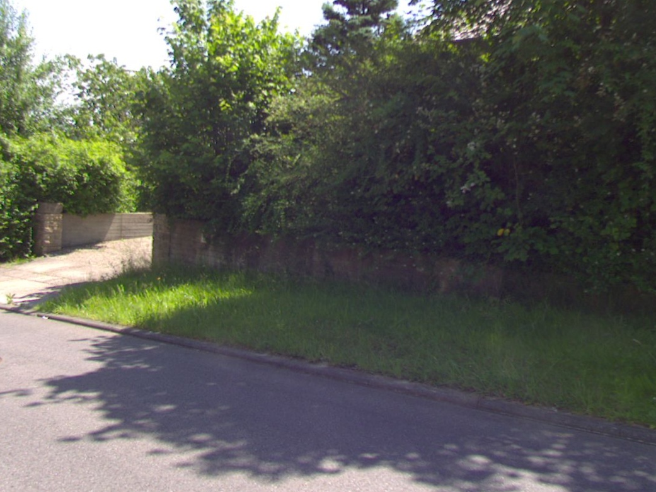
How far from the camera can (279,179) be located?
32.9 feet

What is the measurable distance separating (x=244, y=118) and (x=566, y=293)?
5912 mm

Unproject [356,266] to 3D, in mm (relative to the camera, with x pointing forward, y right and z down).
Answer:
(9298, 413, 288)

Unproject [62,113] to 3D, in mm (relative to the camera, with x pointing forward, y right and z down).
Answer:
(19145, -8354, -4045)

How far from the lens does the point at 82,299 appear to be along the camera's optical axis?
955cm

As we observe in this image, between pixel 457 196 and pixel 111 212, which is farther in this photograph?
pixel 111 212

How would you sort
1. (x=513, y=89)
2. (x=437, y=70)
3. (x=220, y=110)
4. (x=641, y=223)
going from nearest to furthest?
1. (x=641, y=223)
2. (x=513, y=89)
3. (x=437, y=70)
4. (x=220, y=110)

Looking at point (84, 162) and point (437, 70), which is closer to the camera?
point (437, 70)

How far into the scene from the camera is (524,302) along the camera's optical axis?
7677 mm

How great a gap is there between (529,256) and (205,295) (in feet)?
14.4

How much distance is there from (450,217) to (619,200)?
206 centimetres

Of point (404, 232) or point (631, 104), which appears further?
point (404, 232)

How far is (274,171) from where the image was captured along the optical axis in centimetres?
1035

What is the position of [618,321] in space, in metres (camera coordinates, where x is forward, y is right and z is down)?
(6.77, 3.00, 0.75)

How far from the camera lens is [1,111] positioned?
17637 millimetres

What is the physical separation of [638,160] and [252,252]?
19.9 feet

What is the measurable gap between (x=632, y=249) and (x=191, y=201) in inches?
271

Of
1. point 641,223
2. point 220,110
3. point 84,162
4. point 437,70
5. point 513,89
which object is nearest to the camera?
point 641,223

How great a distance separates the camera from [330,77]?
8.89m

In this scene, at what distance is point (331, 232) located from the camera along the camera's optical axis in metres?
9.77

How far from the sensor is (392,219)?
8.75 metres

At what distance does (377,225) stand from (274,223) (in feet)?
5.83

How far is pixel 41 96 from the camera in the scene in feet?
61.5
